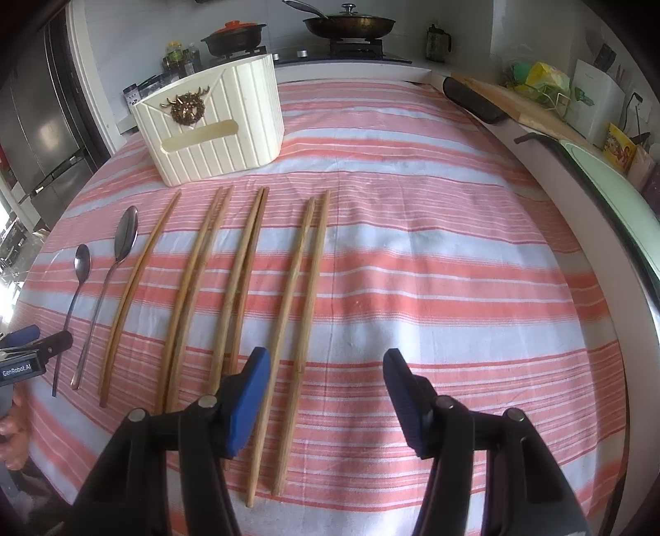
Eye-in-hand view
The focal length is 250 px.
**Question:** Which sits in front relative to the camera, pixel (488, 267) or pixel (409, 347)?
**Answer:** pixel (409, 347)

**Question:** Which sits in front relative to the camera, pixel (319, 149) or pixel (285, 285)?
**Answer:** pixel (285, 285)

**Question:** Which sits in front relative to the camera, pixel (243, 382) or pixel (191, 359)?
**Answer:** pixel (243, 382)

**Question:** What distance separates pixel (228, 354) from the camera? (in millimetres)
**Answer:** 144 mm

